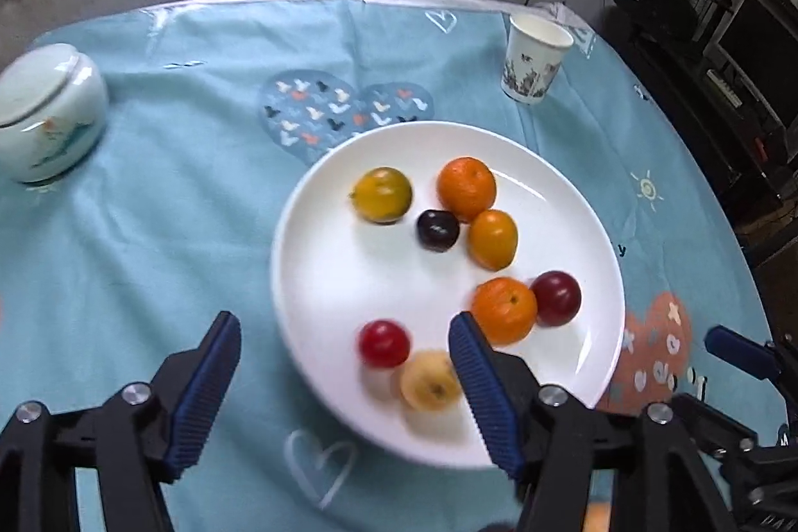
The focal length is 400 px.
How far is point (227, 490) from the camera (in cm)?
18.3
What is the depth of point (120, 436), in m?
0.06
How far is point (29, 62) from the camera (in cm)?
25.4
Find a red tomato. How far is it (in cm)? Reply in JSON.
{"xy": [383, 344], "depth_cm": 21.2}
